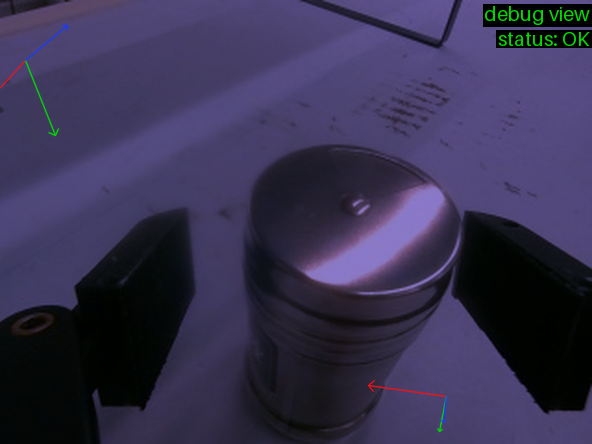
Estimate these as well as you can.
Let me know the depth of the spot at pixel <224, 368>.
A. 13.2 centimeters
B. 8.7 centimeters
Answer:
A. 13.2 centimeters
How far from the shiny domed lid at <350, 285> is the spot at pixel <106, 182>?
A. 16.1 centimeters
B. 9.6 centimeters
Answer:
A. 16.1 centimeters
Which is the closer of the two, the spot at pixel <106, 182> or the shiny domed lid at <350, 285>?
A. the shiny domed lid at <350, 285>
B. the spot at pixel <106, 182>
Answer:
A. the shiny domed lid at <350, 285>
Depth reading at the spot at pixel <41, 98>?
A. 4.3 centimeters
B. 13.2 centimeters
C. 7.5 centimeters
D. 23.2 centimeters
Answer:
D. 23.2 centimeters
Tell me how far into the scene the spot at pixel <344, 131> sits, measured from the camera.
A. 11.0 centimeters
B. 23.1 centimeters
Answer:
B. 23.1 centimeters
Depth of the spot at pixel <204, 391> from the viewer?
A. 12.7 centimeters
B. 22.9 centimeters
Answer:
A. 12.7 centimeters
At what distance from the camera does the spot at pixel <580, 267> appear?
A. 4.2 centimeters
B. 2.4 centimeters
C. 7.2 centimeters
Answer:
C. 7.2 centimeters
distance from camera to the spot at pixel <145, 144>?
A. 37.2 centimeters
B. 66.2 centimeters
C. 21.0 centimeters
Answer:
C. 21.0 centimeters
